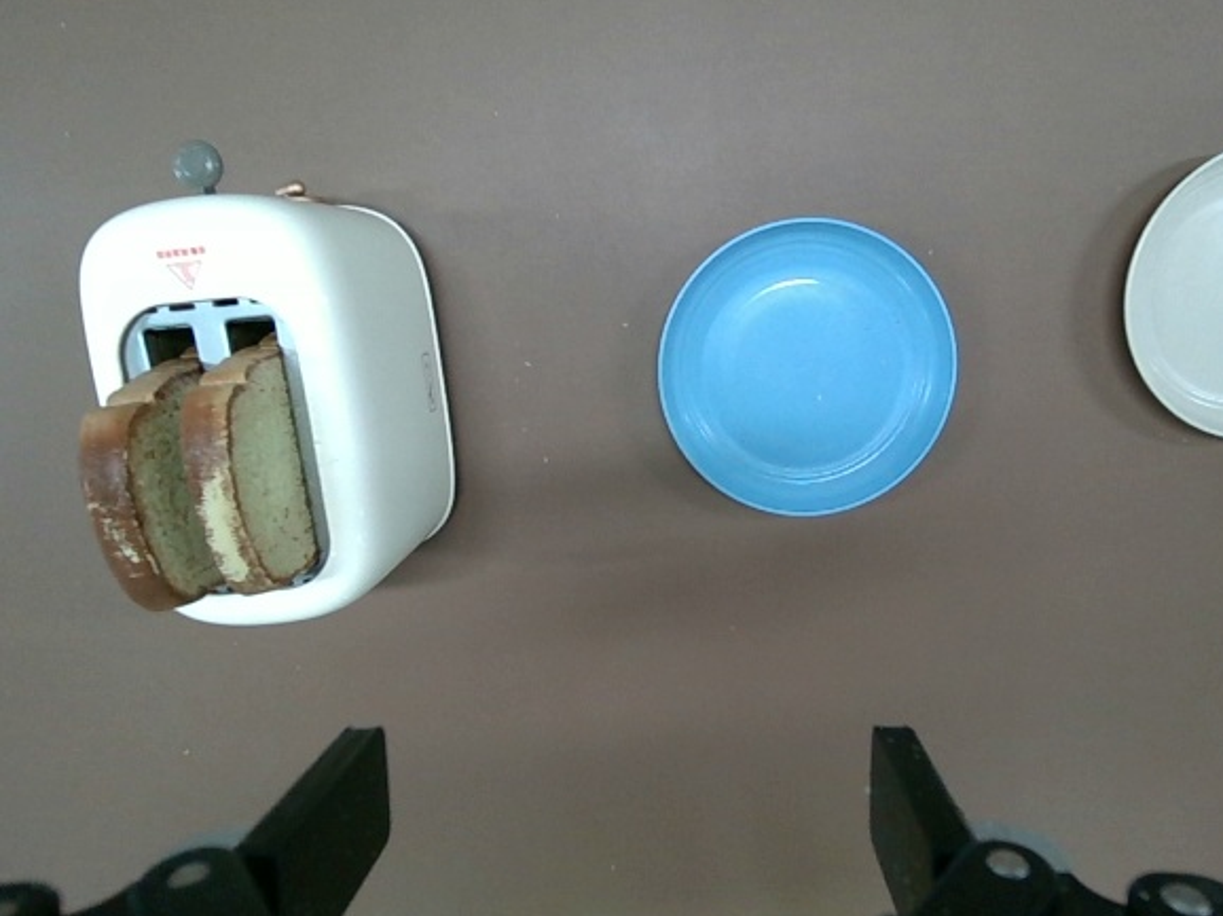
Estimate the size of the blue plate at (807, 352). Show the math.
True size ≈ 20.0 cm
Edge pixels: (807, 218), (807, 515)
Size in pixels = 515 − 218 = 297 px
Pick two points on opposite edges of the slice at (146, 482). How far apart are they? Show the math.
True size ≈ 10.5 cm
Edge pixels: (137, 380), (159, 610)
Size in pixels = √((159 − 137)² + (610 − 380)²) = 231 px
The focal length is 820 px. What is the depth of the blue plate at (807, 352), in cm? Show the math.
Depth = focal length × true size / size in pixels = 820 × 20.0 / 297 = 55.2 cm
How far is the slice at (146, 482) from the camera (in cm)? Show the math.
Depth = focal length × true size / size in pixels = 820 × 10.5 / 231 = 37.3 cm
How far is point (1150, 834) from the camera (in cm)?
64.1
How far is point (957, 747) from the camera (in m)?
0.63
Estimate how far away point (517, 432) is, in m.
0.58
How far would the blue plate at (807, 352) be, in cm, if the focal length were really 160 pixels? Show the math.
Depth = focal length × true size / size in pixels = 160 × 20.0 / 297 = 10.8 cm
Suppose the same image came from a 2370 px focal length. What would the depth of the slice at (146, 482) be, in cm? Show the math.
Depth = focal length × true size / size in pixels = 2370 × 10.5 / 231 = 107.7 cm
